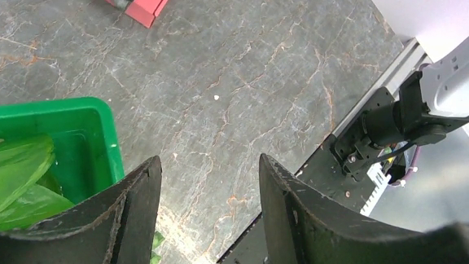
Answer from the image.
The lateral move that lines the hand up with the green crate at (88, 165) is 12.4 cm to the left.
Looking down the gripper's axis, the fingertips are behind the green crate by 9.4 cm.
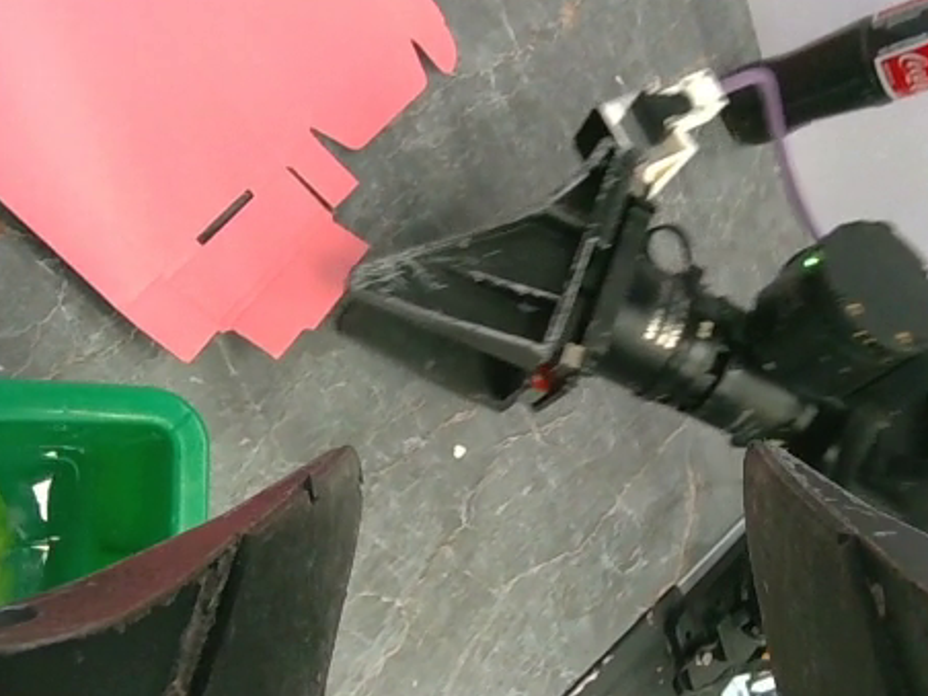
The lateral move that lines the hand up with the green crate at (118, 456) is 13.8 cm to the left.
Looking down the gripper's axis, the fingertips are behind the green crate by 6.1 cm.
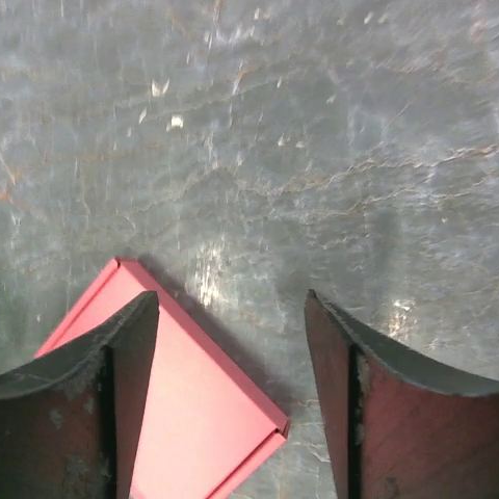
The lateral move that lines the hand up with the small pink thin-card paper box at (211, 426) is 1.1 cm to the left.
